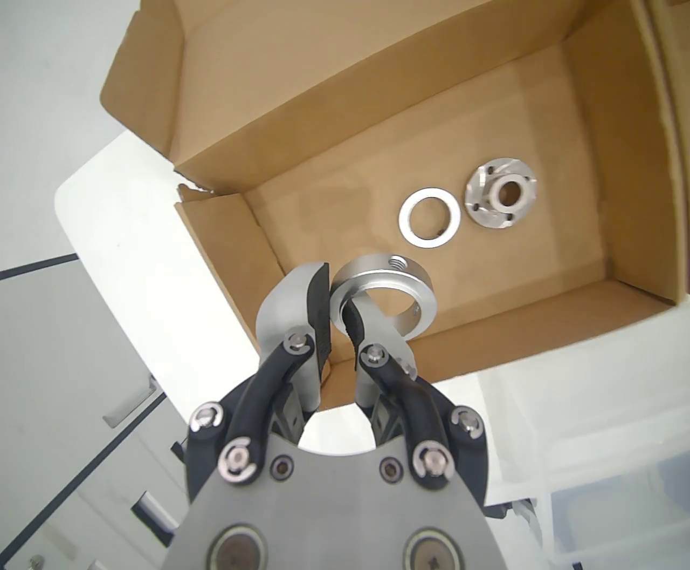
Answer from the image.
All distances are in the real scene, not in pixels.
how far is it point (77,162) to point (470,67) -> 1551 mm.
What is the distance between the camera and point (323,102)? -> 171 mm.
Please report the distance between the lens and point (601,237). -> 211 mm.
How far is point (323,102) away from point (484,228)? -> 166 mm.
